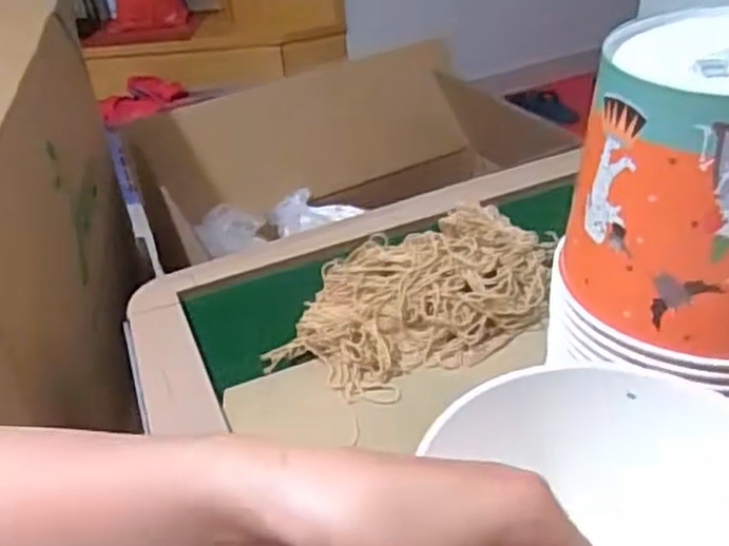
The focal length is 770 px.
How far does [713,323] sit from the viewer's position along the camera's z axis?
38.2cm

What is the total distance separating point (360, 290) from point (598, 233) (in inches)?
10.23

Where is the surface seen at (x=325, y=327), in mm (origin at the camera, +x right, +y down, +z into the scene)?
(-32, 44, 616)

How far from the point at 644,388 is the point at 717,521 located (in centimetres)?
7.8

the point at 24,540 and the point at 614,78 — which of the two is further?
the point at 614,78

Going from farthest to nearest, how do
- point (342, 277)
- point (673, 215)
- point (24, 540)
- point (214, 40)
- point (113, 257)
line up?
point (214, 40)
point (113, 257)
point (342, 277)
point (673, 215)
point (24, 540)

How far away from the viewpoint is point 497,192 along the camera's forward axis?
0.794 metres

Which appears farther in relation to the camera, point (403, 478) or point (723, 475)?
point (723, 475)

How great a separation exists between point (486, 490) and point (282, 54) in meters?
2.663

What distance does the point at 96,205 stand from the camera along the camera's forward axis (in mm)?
944

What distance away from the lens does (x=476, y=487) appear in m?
0.251

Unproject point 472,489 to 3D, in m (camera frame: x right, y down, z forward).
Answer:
(0.035, 0.070, 0.250)

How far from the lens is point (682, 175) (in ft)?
1.176

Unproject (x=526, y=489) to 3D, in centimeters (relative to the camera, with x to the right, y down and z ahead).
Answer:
(5.3, 7.1, 25.5)

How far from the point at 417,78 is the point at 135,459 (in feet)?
4.149

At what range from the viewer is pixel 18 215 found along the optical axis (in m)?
0.691

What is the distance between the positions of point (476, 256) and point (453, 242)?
2.2 centimetres

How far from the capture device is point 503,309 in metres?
0.601

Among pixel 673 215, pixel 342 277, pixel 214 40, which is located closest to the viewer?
pixel 673 215

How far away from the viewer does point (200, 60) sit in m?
2.793

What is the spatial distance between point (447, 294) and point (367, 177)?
3.258ft

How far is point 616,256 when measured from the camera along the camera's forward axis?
0.402 metres
